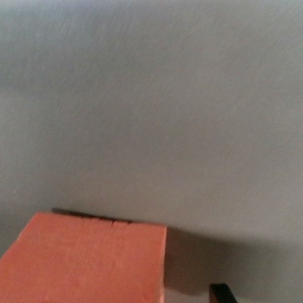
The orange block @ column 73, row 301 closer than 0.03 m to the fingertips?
no
